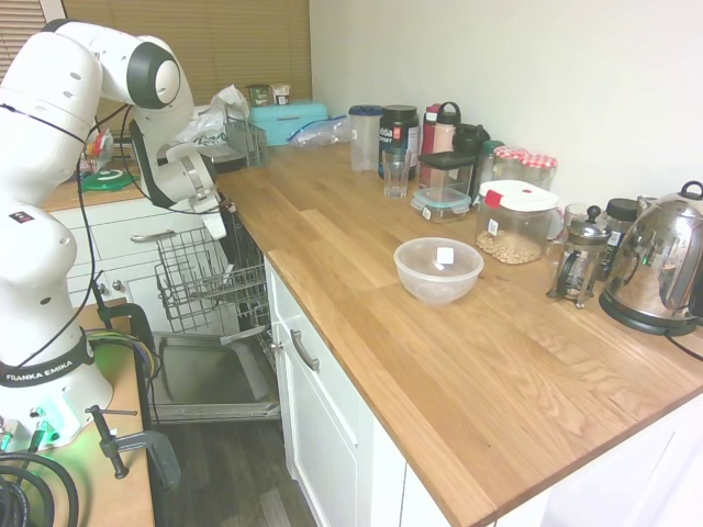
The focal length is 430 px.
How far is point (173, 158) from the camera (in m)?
1.11
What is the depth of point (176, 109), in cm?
86.8
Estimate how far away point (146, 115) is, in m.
0.85
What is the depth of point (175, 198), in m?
1.06
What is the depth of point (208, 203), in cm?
112.4
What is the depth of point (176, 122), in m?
0.89
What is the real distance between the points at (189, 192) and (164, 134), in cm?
18.8
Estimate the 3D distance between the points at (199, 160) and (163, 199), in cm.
12.8
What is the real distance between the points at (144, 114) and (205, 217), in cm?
32.7
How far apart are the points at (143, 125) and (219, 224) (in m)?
0.33
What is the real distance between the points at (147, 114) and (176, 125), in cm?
6.2
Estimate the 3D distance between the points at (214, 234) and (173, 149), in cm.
24.0
